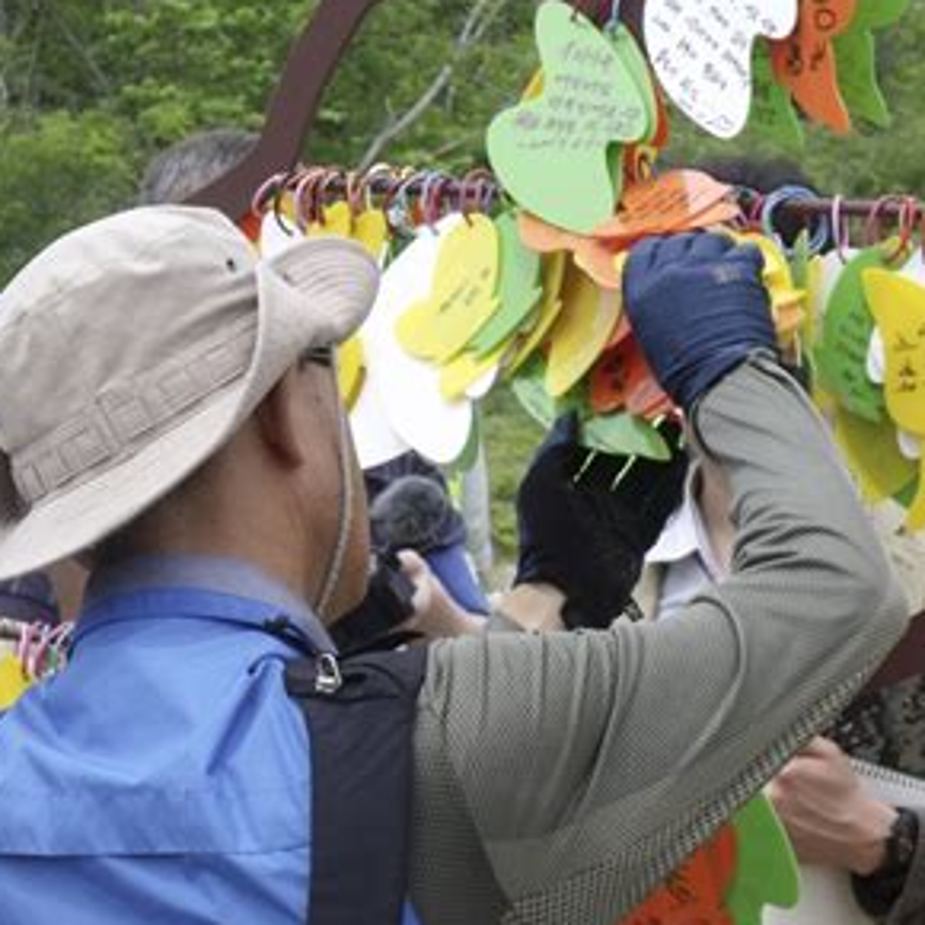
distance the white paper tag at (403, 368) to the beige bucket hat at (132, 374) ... 0.5m
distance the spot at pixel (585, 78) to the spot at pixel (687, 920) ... 0.6m
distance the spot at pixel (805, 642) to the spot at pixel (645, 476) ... 0.6m
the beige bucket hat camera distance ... 2.4m
